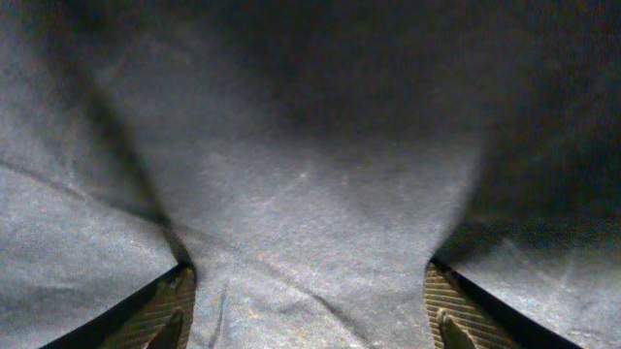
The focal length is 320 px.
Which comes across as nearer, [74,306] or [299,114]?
[299,114]

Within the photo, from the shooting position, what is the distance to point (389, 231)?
0.084m

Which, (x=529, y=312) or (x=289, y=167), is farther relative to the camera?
(x=529, y=312)

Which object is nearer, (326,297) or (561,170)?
(561,170)

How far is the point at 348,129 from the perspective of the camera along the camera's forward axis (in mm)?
65

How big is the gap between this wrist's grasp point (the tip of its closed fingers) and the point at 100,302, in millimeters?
72

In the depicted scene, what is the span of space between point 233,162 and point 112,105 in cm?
2.6

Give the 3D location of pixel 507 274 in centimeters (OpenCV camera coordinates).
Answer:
(6.2, 3.2, 9.7)

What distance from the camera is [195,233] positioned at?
85 millimetres

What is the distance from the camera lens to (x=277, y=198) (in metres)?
0.077

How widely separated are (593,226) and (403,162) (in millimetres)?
59

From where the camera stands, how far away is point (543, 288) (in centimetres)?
10.2

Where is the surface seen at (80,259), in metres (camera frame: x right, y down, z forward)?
(-0.067, 0.025, 0.092)

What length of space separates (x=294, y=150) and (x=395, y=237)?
3.9cm

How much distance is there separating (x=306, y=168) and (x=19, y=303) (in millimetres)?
114

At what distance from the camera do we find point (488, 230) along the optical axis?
84 mm

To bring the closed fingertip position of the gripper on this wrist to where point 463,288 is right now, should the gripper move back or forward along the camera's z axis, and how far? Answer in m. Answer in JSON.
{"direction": "back", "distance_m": 0.018}

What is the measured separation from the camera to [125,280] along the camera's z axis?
0.099 meters

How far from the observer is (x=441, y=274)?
0.084 meters

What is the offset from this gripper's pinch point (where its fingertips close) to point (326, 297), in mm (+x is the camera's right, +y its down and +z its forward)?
(6, 6, 10)

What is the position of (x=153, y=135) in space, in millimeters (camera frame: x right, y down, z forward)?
(-32, -8, 66)

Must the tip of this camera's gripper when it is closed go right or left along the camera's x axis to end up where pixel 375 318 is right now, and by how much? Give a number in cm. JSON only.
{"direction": "right", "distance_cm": 2.5}

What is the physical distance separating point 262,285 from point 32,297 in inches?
3.07

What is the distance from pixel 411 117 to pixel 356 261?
0.048m

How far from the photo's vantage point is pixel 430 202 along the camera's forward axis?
3.07 inches
